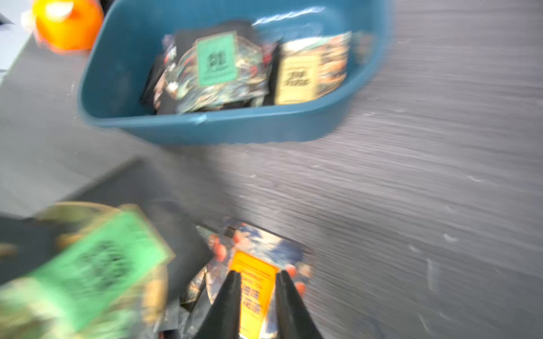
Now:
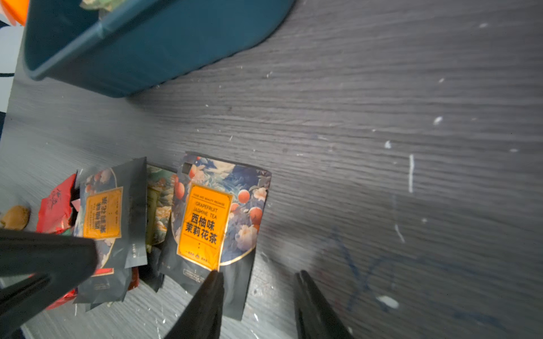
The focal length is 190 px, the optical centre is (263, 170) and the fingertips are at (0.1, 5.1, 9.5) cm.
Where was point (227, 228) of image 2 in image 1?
[271, 299]
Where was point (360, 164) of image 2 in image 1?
[392, 260]
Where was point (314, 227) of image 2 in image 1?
[353, 309]
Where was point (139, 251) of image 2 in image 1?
[171, 314]
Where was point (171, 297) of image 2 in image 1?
out of view
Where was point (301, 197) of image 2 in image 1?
[342, 280]
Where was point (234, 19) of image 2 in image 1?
[302, 129]
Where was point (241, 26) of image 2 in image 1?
[304, 132]
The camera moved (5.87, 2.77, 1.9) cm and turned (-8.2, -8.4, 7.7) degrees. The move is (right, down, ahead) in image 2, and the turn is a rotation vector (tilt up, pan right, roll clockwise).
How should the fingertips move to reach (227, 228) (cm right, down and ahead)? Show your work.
Same point in image 1: (271, 299)
Lens distortion: small
Corrected for the turn = (271, 299) rotated by (8.2, 8.4, -7.7) degrees = (312, 261)
Disparity in x = 312 - 227 = 85 px
Pixels from centre = 312 - 263 = 49 px
Depth = (focal length · move right - pixels from centre · move ahead) / disparity = (190 · 5.87 - 49 · 1.9) / 85 = (1115.3 - 93.1) / 85 = 1022.2 / 85 = 12.0 cm
Right of the camera ≈ -2.3 cm
Down from the camera ≈ 3.4 cm
From the fingertips = (right, down, depth) - fingertips = (-2.3, 3.4, 12.0) - (0.1, 5.1, 9.5) = (-2.4, -1.7, 2.5) cm
Between the fingers? no
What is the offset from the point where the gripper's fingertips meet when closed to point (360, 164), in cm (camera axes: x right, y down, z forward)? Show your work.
Same point in image 1: (392, 260)
Lens distortion: small
Corrected for the turn = (392, 260) rotated by (8.2, 8.4, -7.7) degrees = (439, 217)
Disparity in x = 439 - 360 = 79 px
Pixels from centre = 439 - 263 = 176 px
Depth = (focal length · move right - pixels from centre · move ahead) / disparity = (190 · 5.87 - 176 · 1.9) / 79 = (1115.3 - 334.4) / 79 = 780.9 / 79 = 9.9 cm
Right of the camera = (x - centre x) · depth / focal length = (360 - 263) · 9.9 / 190 = 5.1 cm
Down from the camera = (y - centre y) · depth / focal length = (164 - 170) · 9.9 / 190 = -0.3 cm
From the fingertips = (right, down, depth) - fingertips = (5.1, -0.3, 9.9) - (0.1, 5.1, 9.5) = (5.0, -5.4, 0.4) cm
Between the fingers? no
